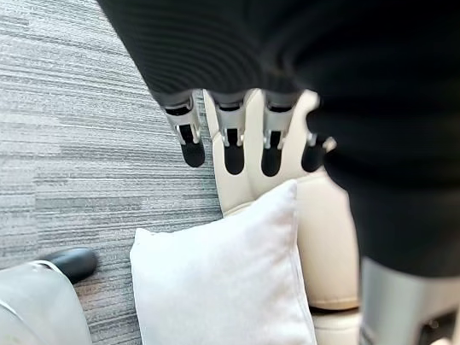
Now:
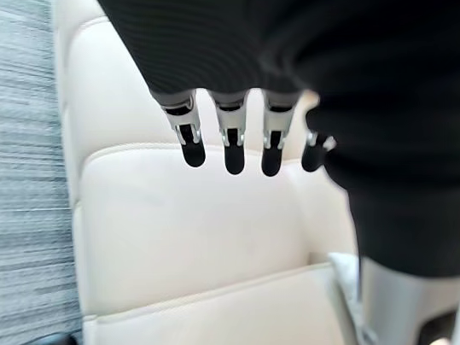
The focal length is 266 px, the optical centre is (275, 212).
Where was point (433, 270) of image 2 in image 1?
on the gripper
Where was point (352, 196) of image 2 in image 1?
on the gripper
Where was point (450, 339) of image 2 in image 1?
on the gripper
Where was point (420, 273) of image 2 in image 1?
on the gripper
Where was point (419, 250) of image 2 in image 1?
on the gripper
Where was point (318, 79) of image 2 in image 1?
on the gripper
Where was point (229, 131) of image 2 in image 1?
on the gripper
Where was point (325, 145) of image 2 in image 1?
on the gripper
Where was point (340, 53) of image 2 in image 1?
on the gripper
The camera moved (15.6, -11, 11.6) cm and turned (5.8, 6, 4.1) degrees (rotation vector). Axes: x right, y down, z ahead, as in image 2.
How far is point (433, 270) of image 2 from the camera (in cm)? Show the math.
Same point in image 1: it moves with the camera, so can't triangulate
Estimated depth ≈ 6.2 cm
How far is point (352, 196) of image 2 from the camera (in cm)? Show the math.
Same point in image 1: it moves with the camera, so can't triangulate
Estimated depth ≈ 6.6 cm
